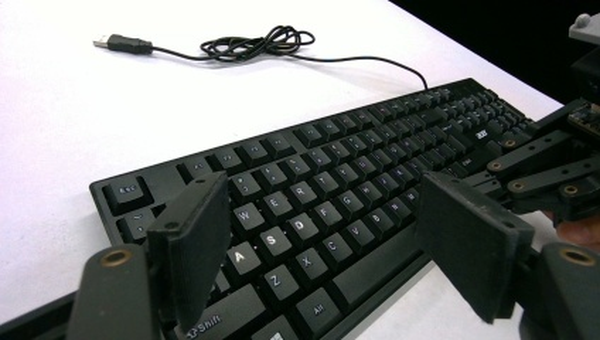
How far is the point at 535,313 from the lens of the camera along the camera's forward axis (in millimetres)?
60

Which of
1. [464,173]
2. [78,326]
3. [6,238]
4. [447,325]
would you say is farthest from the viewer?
[464,173]

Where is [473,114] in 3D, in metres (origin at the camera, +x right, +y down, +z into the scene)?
(0.182, -0.059, 0.321)

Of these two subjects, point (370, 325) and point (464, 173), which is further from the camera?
point (464, 173)

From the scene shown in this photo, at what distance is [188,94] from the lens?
0.253 metres

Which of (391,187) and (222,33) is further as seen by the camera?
(222,33)

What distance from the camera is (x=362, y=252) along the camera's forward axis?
0.174m

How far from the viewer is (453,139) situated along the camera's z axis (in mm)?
274

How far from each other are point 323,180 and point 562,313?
0.148 metres

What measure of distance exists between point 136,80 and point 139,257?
0.746 ft

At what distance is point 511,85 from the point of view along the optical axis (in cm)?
47.3

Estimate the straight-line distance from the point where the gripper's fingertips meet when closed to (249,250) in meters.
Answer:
0.060

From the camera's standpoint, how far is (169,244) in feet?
0.214

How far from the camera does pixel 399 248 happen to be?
179mm

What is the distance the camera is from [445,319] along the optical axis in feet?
0.577

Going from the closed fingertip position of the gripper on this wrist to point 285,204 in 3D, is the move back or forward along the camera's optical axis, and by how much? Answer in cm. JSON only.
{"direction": "forward", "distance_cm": 6.2}

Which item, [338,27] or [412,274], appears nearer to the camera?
[412,274]

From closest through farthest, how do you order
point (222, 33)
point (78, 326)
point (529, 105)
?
point (78, 326), point (222, 33), point (529, 105)

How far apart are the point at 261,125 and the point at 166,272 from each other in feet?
0.630

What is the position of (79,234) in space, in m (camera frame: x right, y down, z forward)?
(-0.112, 0.033, 0.154)

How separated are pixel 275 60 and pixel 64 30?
0.628 feet

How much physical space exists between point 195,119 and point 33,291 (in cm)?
14.1

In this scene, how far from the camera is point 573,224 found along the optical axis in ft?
0.590

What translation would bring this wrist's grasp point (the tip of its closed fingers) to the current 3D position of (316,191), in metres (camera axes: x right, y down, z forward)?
(0.001, 0.006, 0.080)

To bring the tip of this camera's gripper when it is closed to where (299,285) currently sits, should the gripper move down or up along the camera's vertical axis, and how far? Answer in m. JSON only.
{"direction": "down", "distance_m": 0.049}

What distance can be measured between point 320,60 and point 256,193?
22.1 cm

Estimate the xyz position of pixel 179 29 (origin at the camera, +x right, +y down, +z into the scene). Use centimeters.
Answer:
(-12.8, -14.9, 32.2)
